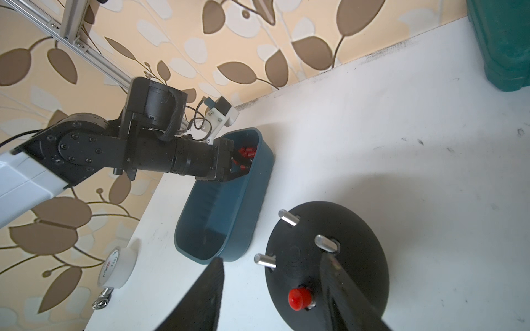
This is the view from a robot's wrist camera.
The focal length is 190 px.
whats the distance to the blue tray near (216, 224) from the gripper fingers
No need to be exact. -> approx 0.34 m
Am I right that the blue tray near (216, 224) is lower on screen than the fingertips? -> no
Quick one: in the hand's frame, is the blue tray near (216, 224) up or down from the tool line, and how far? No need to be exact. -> 0.21 m down
